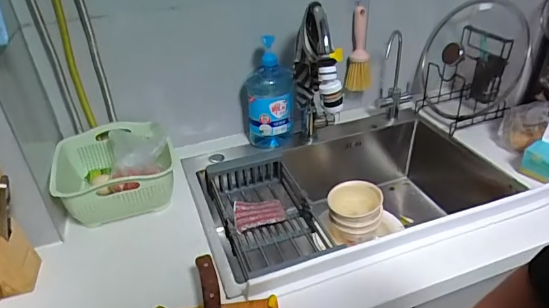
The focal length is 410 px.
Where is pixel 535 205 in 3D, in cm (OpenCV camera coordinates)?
(50.7, 10.0, 80.0)

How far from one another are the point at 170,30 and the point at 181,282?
0.589 metres

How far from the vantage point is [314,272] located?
68.0 centimetres

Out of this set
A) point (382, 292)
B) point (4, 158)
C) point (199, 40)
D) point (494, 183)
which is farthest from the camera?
point (494, 183)

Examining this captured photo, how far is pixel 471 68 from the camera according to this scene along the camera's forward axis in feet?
3.426

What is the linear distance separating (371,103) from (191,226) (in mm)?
581

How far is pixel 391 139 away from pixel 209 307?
720 millimetres

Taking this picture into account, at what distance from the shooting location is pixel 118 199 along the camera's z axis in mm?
781

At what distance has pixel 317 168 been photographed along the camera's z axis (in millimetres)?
1104

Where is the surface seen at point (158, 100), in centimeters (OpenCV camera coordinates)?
(-31.7, -14.6, 112.7)

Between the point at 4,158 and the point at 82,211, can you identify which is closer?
the point at 4,158

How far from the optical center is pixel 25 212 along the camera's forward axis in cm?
71.9

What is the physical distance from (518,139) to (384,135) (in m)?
0.314

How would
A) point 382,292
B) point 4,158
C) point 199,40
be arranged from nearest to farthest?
point 4,158 < point 382,292 < point 199,40

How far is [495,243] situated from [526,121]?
314 mm

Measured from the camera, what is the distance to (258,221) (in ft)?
2.969

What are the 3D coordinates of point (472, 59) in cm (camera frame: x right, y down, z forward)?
(49.3, -23.5, 102.3)

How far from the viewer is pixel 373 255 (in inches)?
28.10

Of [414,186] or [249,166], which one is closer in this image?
[249,166]

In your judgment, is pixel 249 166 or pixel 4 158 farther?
pixel 249 166

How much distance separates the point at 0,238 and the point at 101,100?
367 mm

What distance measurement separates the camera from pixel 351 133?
108.5 centimetres

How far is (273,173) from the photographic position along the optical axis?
3.344 feet
